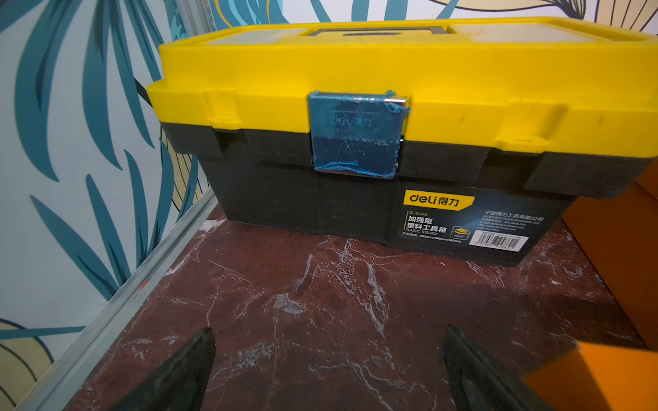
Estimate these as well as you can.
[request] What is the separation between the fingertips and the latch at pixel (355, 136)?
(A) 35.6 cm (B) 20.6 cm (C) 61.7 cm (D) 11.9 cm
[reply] (D)
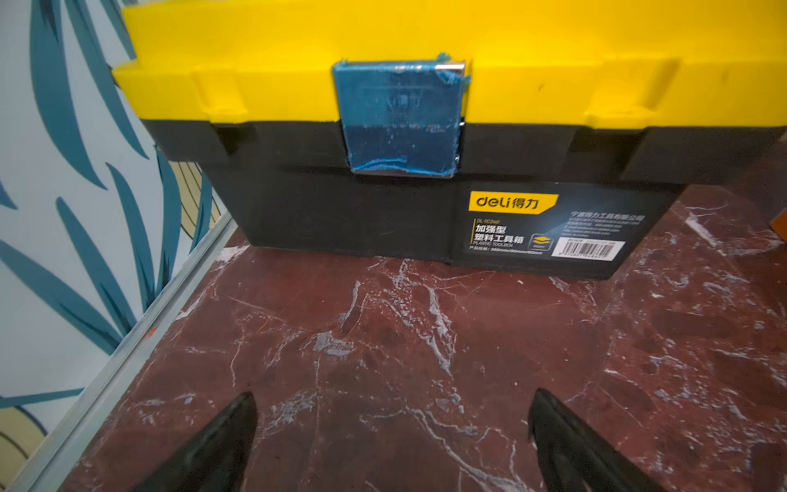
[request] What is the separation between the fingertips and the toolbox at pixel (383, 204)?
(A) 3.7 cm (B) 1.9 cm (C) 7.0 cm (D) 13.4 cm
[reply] (D)
